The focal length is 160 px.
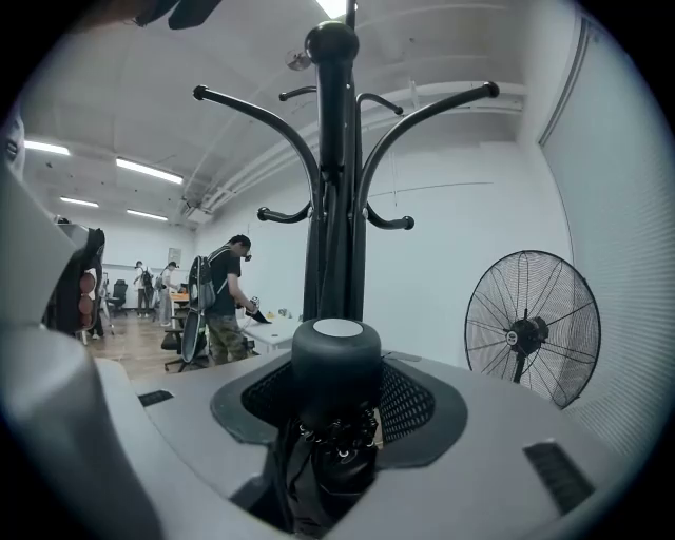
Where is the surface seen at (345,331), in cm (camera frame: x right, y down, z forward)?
(0.4, 3.6, 8.9)

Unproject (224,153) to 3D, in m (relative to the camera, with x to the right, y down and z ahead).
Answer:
(-2.067, -2.111, 2.128)

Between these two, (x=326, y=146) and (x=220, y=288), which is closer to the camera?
(x=326, y=146)

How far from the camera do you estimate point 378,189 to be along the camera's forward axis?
1.483 meters

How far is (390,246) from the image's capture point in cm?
137.6

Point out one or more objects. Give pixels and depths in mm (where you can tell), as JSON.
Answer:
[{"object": "standing fan", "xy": [533, 328]}, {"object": "black coat stand", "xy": [335, 201], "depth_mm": 137}]

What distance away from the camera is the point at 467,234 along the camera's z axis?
1.063m

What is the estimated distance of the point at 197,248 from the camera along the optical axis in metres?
4.222

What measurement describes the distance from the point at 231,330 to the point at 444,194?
2131 millimetres

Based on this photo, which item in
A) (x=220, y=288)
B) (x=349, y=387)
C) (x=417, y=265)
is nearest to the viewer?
(x=349, y=387)

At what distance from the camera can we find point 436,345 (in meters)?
1.111

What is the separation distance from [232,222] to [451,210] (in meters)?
3.733

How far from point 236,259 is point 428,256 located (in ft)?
5.007

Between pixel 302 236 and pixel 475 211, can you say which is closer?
pixel 475 211

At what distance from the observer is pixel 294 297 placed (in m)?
1.871

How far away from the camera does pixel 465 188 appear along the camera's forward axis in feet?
3.531

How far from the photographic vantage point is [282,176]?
7.422ft

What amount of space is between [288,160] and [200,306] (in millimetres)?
1797
